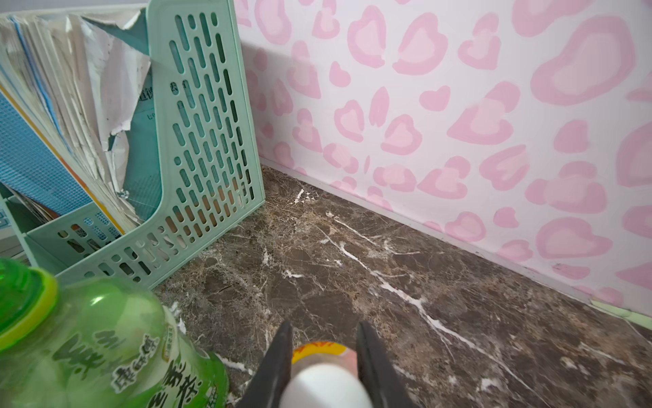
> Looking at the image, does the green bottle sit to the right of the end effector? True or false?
false
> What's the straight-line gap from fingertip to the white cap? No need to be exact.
3cm
